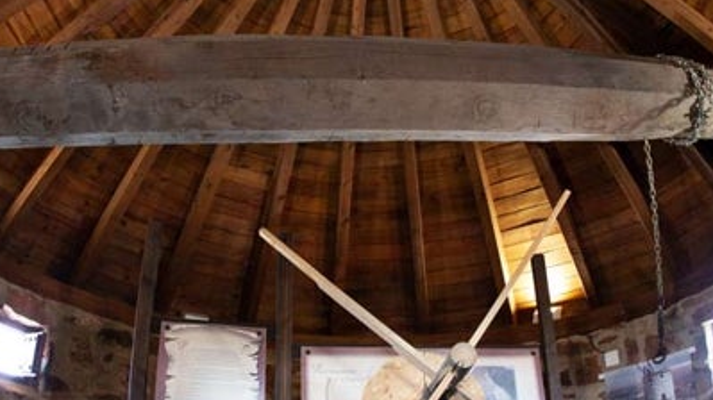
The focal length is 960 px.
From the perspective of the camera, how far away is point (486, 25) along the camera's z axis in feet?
27.1

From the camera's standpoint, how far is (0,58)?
5565 millimetres

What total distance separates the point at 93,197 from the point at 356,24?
9.18 ft

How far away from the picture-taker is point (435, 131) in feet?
18.2

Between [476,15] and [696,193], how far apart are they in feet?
7.98

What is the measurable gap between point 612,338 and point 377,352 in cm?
214

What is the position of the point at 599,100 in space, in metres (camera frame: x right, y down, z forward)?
(1.43, -0.58, 5.74)

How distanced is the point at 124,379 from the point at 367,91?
427cm

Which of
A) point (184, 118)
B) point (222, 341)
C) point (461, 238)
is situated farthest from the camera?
point (461, 238)

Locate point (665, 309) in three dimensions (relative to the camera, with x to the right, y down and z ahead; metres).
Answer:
(2.64, 0.94, 8.26)

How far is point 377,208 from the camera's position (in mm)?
9570

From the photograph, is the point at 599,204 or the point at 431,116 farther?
the point at 599,204

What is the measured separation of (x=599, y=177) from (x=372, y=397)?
322 cm

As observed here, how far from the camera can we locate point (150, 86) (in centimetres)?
532

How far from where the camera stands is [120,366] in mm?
8446

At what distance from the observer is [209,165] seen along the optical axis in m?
8.75

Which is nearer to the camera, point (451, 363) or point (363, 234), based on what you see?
point (451, 363)

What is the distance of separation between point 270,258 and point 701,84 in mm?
4608

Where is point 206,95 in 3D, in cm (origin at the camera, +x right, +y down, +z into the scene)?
(-84, -58, 536)

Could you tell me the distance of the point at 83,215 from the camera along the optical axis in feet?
28.1

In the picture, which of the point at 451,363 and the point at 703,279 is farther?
the point at 703,279

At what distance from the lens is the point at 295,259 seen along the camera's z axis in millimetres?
6999

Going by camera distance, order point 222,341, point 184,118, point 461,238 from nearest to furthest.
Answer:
point 184,118 → point 222,341 → point 461,238
